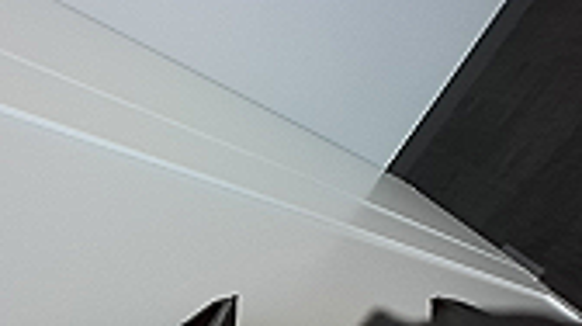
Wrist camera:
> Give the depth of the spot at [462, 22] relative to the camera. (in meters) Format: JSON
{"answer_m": 1.014}
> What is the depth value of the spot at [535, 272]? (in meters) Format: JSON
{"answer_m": 0.769}
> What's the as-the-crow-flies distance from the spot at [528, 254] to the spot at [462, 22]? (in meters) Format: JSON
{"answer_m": 0.753}
